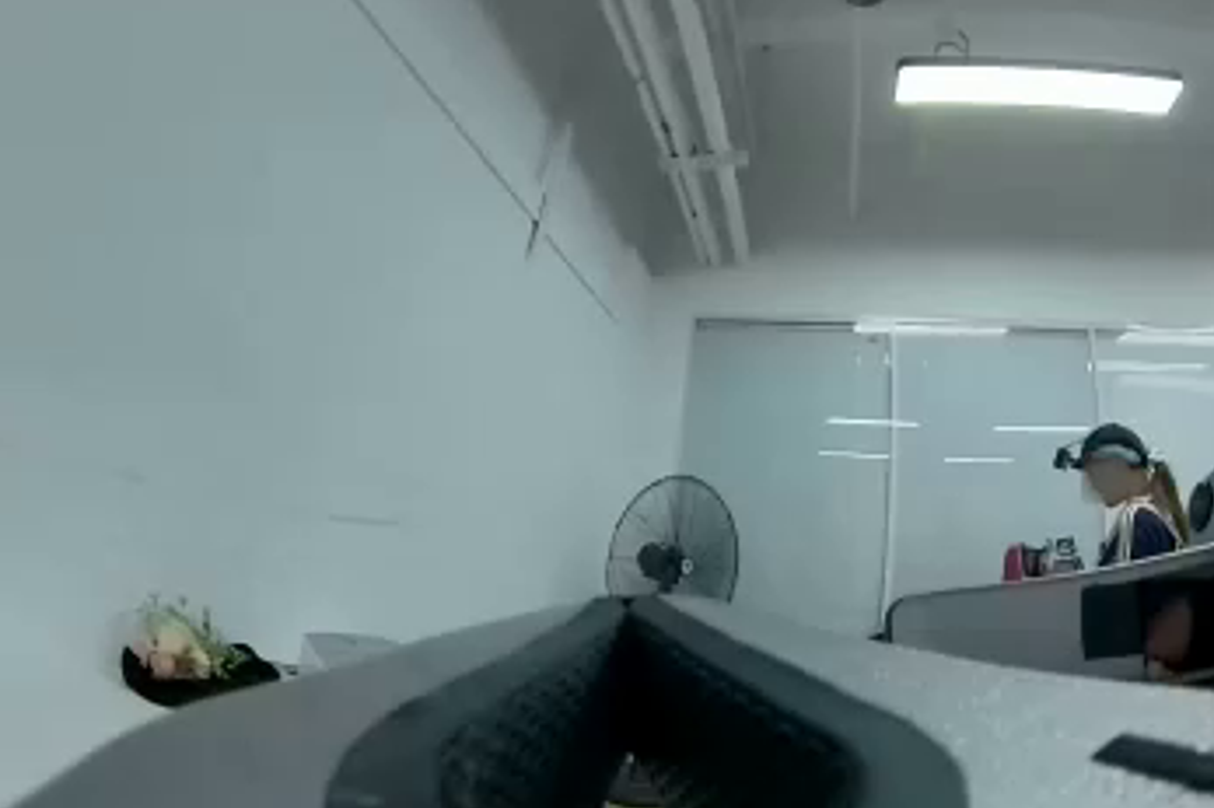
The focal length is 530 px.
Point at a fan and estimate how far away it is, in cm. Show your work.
Location: (673, 543)
Edge pixels: (614, 535), (737, 539)
Size in the image = sqrt((737 - 614)^2 + (539 - 535)^2) = 123 px
Actual size: about 56.7 cm
Distance from the camera = focal length * actual size / size in the image = 530 * 56.7 / 123 = 244.3 cm
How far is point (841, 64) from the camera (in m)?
2.589
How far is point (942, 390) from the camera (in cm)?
247.6
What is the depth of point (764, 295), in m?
2.949
